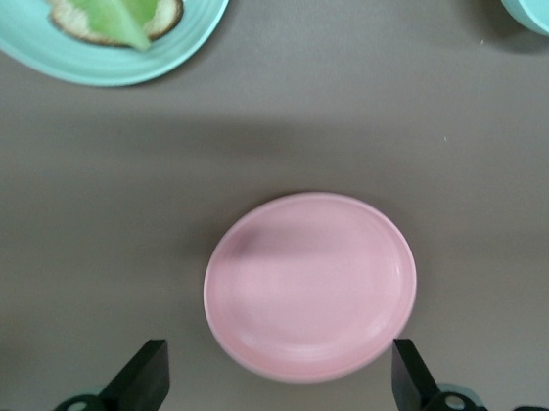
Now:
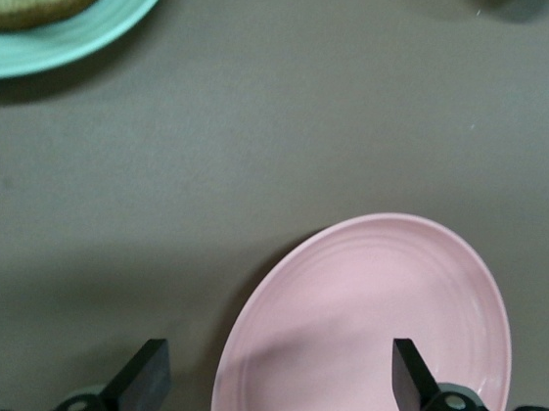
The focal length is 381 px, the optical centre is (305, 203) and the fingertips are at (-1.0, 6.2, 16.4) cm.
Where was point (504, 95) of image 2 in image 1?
[484, 117]
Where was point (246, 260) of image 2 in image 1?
[248, 196]
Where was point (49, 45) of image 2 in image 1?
[145, 57]
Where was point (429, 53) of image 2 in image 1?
[422, 74]
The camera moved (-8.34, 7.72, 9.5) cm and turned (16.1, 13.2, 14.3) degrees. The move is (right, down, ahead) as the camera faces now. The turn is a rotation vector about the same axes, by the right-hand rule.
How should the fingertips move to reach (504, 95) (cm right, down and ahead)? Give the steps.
In image 1: (484, 117)
Lens distortion: small
With the camera's turn undone = (484, 117) rotated by (-16.1, -13.2, -14.3) degrees = (371, 200)
Shift in x = 371 - 504 = -133 px
Pixels from centre = 371 - 305 = 66 px
Depth = (focal length × move right - pixels from centre × move ahead) / shift = (381 × (-8.34) - 66 × 9.5) / (-133) = (-3177.54 - 627) / (-133) = -3804.54 / (-133) = 28.6 cm
Right of the camera ≈ 15.1 cm
Down from the camera ≈ -8.2 cm
From the fingertips = (right, down, depth) - fingertips = (15.1, -8.2, 28.6) - (-1.0, 6.2, 16.4) = (16.1, -14.4, 12.2) cm
Is that point where the fingertips would close? no
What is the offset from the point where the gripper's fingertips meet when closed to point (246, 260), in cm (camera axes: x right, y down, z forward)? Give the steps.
In image 1: (248, 196)
Lens distortion: small
With the camera's turn undone = (248, 196) rotated by (-16.1, -13.2, -14.3) degrees = (163, 336)
Shift in x = 163 - 246 = -83 px
Pixels from centre = 163 - 305 = -142 px
Depth = (focal length × move right - pixels from centre × move ahead) / shift = (381 × (-8.34) - (-142) × 9.5) / (-83) = (-3177.54 - (-1349)) / (-83) = -1828.54 / (-83) = 22.0 cm
Right of the camera = (x - centre x) × depth / focal length = (246 - 305) × 22.0 / 381 = -3.4 cm
Down from the camera = (y - centre y) × depth / focal length = (260 - 203) × 22.0 / 381 = 3.3 cm
From the fingertips = (right, down, depth) - fingertips = (-3.4, 3.3, 22.0) - (-1.0, 6.2, 16.4) = (-2.4, -2.9, 5.6) cm
Is that point where the fingertips would close? no
